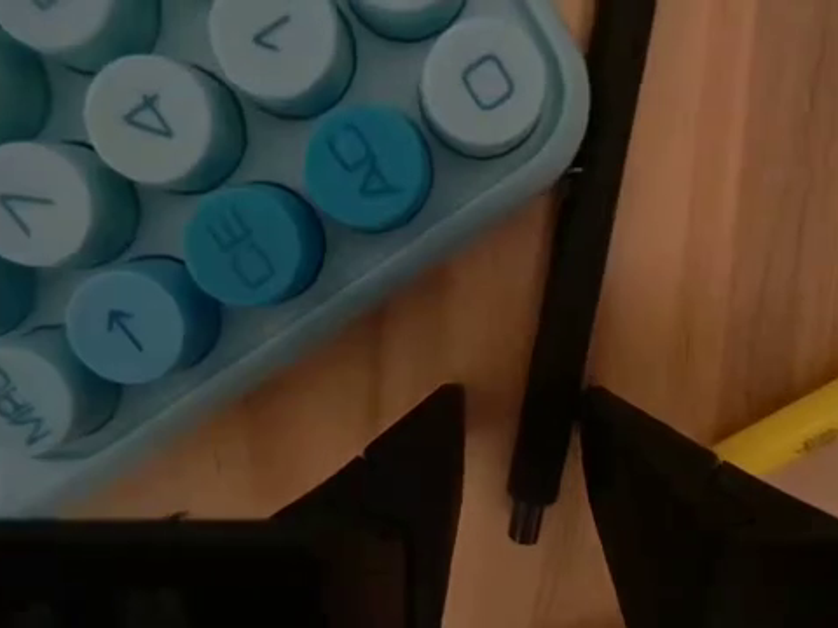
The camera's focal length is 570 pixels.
> Give the horizontal offset in the image from the fingertips to the blue calculator at (x=182, y=210).
left: 4.9 centimeters
> Give the up/down error between the gripper's forward axis and the blue calculator at (x=182, y=210), measured in the wrist camera view.
up: 4.4 centimeters
